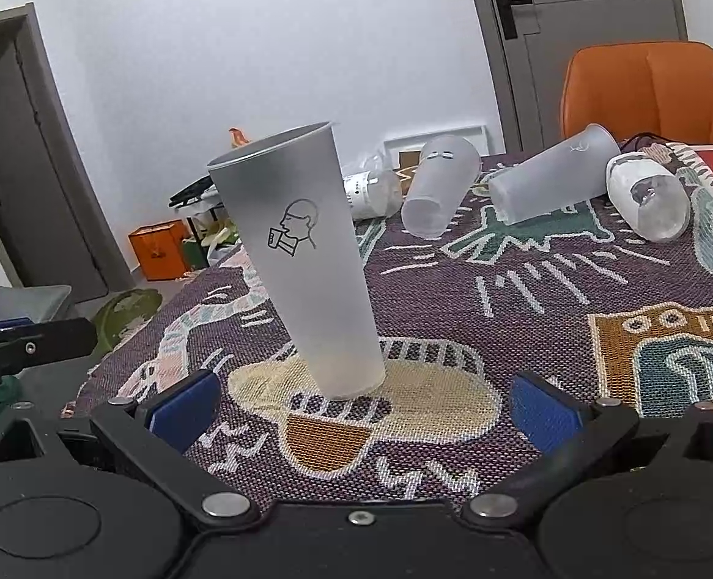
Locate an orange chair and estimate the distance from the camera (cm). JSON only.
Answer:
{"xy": [660, 90], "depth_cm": 74.7}

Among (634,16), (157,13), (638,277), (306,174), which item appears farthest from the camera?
(157,13)

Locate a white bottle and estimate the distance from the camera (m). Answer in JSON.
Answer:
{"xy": [648, 197], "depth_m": 0.352}

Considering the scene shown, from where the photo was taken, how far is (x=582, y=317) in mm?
318

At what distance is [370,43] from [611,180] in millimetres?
1641

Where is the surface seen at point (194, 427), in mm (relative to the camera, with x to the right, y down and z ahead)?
(-45, 39, 117)

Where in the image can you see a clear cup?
(437,194)

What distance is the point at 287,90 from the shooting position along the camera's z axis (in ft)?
6.466

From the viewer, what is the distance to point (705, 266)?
0.313 meters

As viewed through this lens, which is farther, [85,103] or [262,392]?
[85,103]

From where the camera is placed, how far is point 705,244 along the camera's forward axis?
33.7cm

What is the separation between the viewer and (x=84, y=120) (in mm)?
2375

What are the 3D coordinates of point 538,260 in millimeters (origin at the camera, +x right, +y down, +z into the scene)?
(169, -26, 401)

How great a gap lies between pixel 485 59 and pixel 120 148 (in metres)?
2.142

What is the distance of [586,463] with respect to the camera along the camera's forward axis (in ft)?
0.218

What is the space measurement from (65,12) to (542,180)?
3006 millimetres

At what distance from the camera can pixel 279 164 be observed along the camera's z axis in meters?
0.235

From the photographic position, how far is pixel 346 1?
1665mm

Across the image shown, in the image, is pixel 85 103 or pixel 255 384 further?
pixel 85 103

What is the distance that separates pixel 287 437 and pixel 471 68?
1780 millimetres
